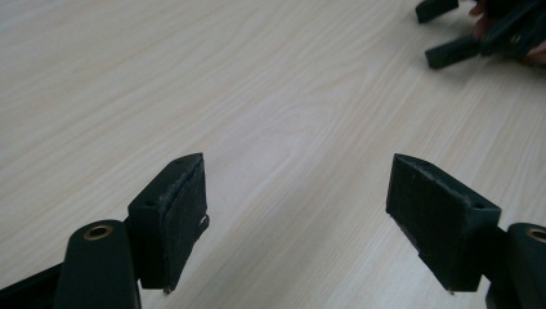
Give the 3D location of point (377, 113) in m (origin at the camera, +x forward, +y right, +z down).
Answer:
(0.247, 0.093, -0.036)

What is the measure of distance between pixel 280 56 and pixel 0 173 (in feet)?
0.784

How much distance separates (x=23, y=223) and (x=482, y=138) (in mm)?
353

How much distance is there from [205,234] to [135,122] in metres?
0.108

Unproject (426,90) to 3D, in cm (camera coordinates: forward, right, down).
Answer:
(26.7, 14.8, -6.2)

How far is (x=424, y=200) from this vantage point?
0.272 feet

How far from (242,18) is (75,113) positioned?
0.186 m

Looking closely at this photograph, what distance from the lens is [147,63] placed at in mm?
254

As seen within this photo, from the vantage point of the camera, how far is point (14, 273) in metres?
0.164

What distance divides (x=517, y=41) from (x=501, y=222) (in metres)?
0.151

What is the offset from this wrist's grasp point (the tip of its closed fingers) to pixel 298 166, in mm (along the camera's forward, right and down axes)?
(101, 9, 2)

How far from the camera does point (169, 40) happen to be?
0.272 meters

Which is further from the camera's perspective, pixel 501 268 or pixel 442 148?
pixel 442 148

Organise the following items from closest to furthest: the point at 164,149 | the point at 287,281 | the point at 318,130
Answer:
the point at 287,281, the point at 164,149, the point at 318,130

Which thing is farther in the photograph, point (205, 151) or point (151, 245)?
point (205, 151)

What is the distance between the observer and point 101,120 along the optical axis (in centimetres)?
22.0

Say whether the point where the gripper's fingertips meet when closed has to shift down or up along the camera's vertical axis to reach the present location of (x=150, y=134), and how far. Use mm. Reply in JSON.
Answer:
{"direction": "up", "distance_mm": 23}

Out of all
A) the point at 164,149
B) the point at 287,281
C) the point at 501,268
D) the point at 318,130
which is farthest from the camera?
the point at 318,130

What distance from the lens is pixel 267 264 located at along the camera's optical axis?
17.8 centimetres

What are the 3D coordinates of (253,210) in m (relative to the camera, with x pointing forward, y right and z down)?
(0.195, -0.014, 0.039)

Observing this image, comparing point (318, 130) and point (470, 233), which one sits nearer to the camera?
point (470, 233)

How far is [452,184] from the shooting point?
7.6 cm

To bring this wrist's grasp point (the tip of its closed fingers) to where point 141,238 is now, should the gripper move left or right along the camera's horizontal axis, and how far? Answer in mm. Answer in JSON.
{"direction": "left", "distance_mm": 42}

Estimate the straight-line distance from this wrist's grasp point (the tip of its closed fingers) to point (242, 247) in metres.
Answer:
0.091

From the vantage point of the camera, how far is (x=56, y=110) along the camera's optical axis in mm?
221

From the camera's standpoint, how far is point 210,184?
20.1cm

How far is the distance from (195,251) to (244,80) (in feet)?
0.499
